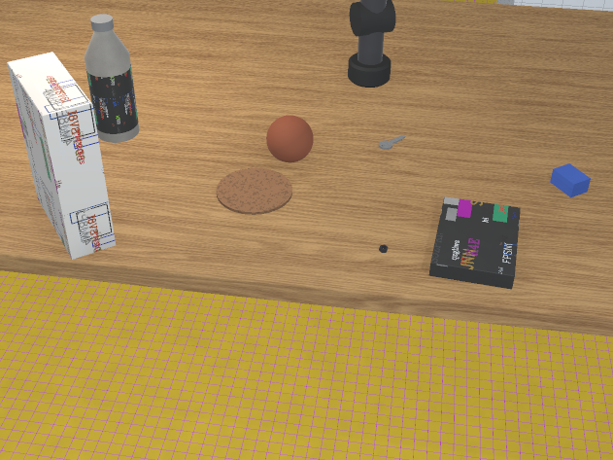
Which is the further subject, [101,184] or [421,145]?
[421,145]

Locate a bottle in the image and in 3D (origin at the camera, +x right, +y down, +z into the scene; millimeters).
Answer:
(111, 83), at (-275, -206, 1206)

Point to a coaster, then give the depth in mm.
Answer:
(254,191), 1166 mm

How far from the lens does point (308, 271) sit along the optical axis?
1041mm

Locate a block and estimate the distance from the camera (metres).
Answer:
(570, 180), 1.160 metres

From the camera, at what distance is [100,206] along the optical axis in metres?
1.033

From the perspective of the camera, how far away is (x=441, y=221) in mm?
1087

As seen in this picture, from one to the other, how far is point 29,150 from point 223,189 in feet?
0.842

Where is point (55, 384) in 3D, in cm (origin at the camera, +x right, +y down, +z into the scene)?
(-49.4, 30.5, 169.0)

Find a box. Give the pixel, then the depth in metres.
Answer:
(476, 243), 1.052 metres

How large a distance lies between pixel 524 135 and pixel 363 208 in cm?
31.1

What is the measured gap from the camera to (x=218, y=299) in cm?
188.9

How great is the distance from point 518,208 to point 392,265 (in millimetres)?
190

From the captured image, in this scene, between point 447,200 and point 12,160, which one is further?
point 12,160

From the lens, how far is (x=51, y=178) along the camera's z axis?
99.8cm

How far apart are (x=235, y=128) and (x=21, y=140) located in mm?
317

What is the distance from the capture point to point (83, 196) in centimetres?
101.2

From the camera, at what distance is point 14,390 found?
1.677 meters

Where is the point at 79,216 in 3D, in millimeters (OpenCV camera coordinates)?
(-272, -16, 1024)

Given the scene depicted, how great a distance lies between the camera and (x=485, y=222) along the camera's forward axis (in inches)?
42.76

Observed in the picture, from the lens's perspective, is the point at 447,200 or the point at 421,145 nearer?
the point at 447,200
